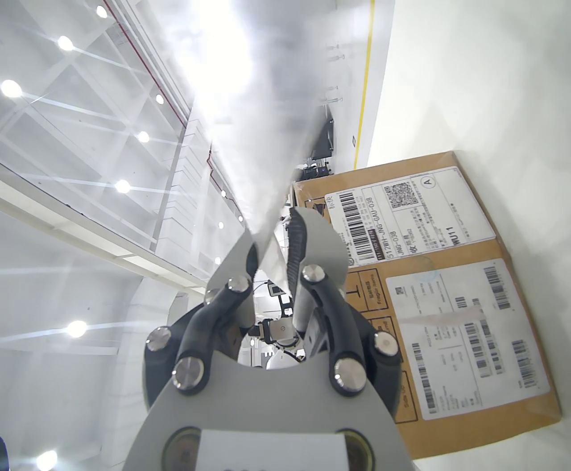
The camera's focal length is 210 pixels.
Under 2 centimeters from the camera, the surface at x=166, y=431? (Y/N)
N
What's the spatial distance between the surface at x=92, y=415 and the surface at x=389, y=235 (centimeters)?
488.9 centimeters
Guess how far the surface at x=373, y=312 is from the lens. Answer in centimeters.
16.3 centimeters
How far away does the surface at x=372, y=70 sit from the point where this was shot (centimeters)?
175.9 centimeters
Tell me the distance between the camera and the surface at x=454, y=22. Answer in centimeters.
15.1 centimeters
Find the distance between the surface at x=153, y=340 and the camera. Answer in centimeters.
6.6 centimeters
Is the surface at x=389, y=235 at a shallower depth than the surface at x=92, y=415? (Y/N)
Y
